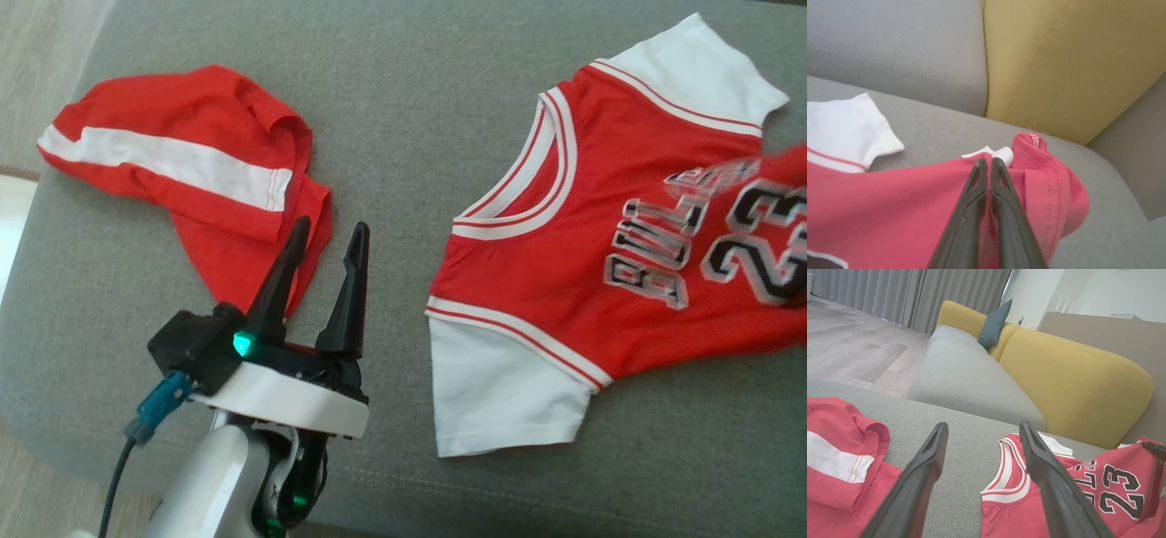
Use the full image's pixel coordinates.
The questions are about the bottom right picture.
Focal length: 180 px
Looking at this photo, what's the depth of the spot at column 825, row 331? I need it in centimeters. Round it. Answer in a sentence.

Relative to the camera, the spot at column 825, row 331 sits at a depth of 164 cm.

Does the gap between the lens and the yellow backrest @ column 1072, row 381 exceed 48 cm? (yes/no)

yes

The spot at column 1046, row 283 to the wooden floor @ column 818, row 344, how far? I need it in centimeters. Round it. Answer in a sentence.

The estimated distance from the wooden floor @ column 818, row 344 to the spot at column 1046, row 283 is 216 cm.

